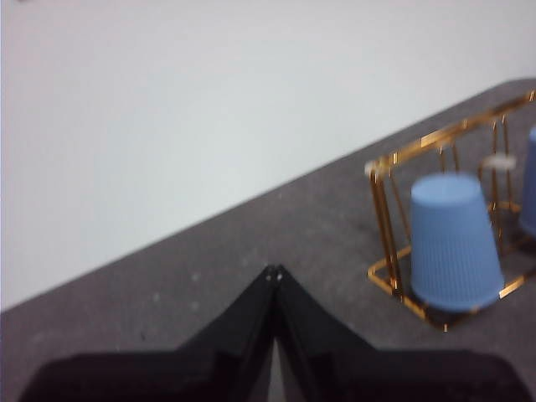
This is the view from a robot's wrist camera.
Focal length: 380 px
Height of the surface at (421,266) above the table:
8cm.
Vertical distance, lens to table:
33cm.
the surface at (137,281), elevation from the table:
0cm.
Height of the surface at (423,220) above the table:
13cm.
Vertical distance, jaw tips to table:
24cm.
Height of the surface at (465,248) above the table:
10cm.
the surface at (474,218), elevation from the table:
13cm.
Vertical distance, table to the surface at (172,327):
0cm.
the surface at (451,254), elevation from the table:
10cm.
